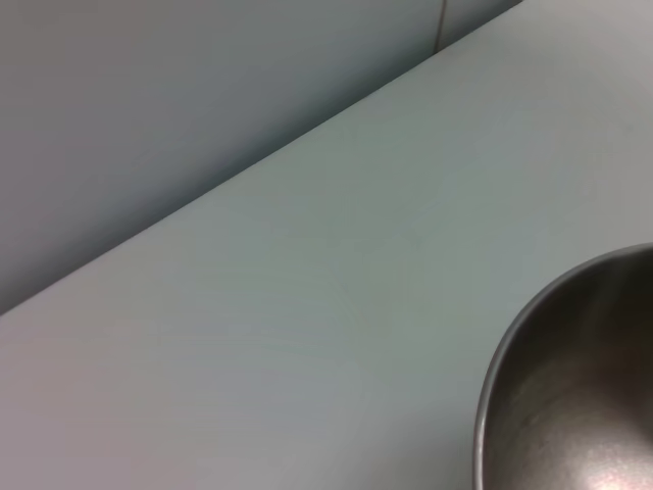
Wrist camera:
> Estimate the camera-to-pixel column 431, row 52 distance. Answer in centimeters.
It's roughly 50.8 cm from the lens.
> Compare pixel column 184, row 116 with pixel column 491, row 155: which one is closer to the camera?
It looks like pixel column 184, row 116 is nearer.
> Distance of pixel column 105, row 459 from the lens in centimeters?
About 27.5 cm from the camera.
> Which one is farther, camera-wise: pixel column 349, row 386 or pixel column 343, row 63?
Pixel column 343, row 63.
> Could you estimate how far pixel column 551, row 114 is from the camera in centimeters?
Its depth is about 43.4 cm.
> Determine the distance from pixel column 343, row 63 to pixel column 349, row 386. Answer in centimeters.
About 22.9 cm.
